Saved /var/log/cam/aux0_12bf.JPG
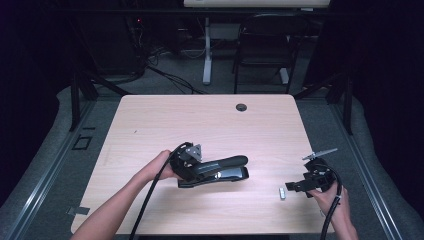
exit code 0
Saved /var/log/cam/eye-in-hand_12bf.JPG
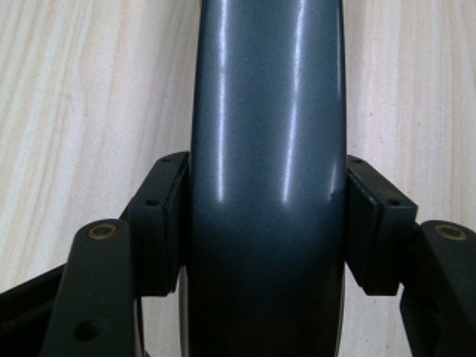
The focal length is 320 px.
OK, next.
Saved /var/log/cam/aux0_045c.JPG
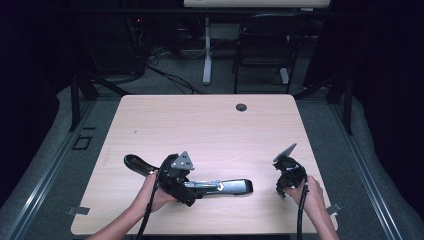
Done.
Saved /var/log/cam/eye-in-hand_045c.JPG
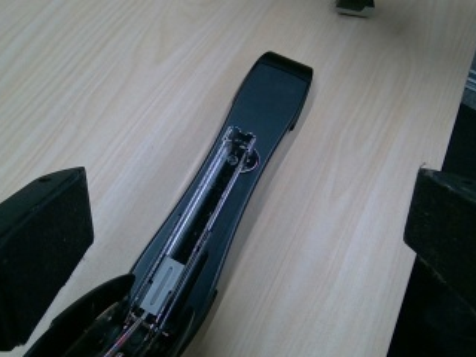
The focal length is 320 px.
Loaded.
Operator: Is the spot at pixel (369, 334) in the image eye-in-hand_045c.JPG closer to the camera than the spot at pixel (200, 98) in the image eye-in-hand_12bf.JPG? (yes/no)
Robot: No
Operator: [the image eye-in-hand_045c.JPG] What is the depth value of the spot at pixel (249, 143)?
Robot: 7.6 inches
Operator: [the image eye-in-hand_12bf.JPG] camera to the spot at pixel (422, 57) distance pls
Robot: 6.5 inches
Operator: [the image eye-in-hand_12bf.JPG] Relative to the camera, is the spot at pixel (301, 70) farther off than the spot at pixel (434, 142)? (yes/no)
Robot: No
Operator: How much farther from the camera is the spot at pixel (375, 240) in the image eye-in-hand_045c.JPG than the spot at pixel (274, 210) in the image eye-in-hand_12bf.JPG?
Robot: 5.7 inches
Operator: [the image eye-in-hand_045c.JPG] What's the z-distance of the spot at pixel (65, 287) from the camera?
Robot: 7.8 inches
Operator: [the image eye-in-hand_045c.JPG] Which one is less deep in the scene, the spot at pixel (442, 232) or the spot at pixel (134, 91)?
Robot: The spot at pixel (442, 232)
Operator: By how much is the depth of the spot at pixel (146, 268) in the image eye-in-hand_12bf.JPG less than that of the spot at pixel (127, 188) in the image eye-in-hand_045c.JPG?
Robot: 5.9 inches
